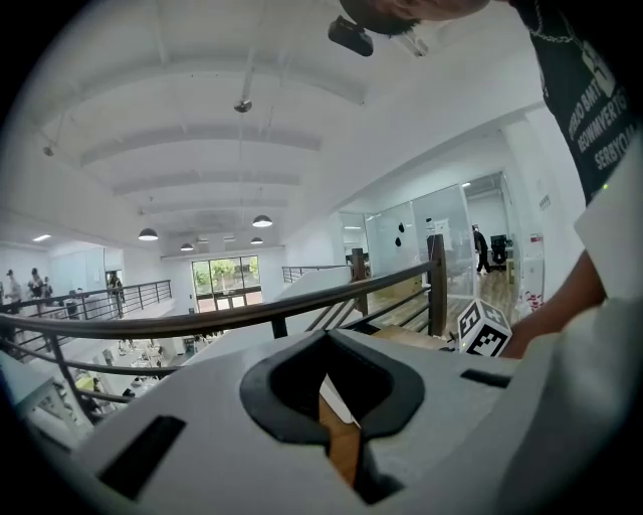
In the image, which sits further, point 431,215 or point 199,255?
point 199,255

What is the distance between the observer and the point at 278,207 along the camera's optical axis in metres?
5.527

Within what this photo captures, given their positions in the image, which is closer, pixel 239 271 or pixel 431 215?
pixel 431 215

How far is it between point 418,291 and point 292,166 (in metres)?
4.269

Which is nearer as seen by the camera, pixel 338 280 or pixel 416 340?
pixel 416 340

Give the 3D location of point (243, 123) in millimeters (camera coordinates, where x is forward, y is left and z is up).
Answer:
(2153, 1546, 2549)

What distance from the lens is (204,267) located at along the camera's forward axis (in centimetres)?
588.6

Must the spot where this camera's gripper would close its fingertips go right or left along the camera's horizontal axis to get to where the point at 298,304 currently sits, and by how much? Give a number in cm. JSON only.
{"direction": "left", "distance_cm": 12.0}

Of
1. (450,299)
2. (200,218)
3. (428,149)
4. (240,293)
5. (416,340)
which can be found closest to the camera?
(416,340)

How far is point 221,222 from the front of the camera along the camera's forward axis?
5792 mm

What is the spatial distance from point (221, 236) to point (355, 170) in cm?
590.9

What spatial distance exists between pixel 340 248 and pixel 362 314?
70.48 inches

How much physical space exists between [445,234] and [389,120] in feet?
8.863

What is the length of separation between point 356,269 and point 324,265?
1589mm

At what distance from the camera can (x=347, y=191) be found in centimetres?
271.4

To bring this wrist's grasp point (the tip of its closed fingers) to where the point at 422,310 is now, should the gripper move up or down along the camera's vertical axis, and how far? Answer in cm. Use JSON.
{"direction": "down", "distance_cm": 46.8}

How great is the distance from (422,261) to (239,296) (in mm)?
7196

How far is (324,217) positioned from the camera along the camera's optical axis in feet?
12.895

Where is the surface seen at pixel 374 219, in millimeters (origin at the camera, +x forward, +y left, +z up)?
(4777, -1644, 1183)

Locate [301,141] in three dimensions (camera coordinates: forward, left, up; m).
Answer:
(2.990, 0.513, 2.636)

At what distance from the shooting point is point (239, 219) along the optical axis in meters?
5.895

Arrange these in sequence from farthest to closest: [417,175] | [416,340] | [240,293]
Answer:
[240,293]
[417,175]
[416,340]

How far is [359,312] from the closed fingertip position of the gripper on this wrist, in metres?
2.927

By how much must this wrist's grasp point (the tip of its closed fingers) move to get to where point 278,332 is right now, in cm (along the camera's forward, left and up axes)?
(50.2, 20.8, -28.5)

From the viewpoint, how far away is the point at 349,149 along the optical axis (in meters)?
2.451

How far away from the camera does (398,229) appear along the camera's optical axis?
4.092 metres

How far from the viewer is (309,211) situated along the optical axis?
4205 millimetres
